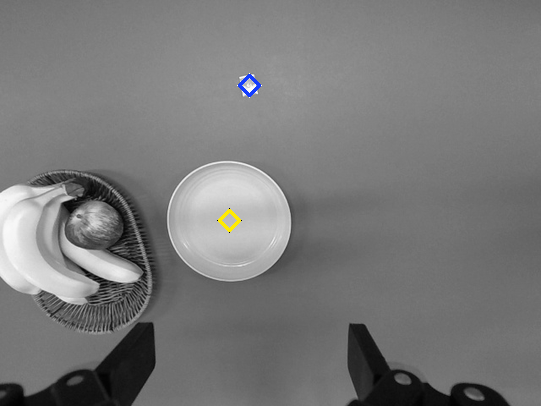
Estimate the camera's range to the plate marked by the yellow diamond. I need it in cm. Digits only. 54.1
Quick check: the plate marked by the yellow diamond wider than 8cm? yes
